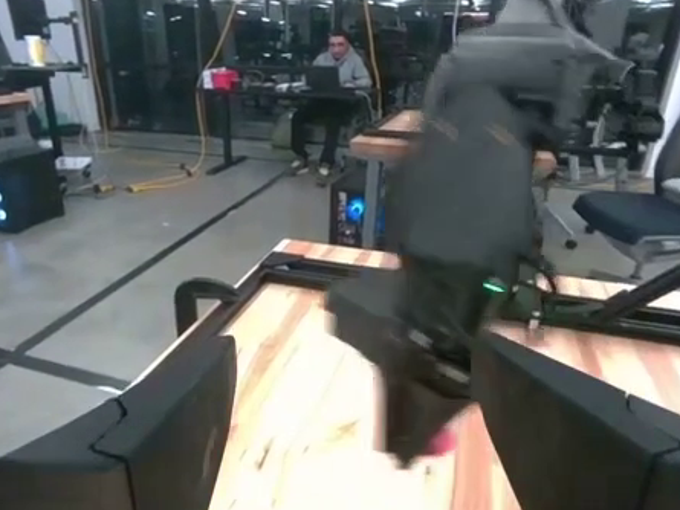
From where this photo was taken, how far away is pixel x=254, y=472? (in cm) 46 cm
Which is more close to camera, pixel x=375, y=77 or pixel x=243, y=165? pixel x=375, y=77
Is it more than 200 cm from the camera to pixel x=83, y=112? Reply YES or NO. YES
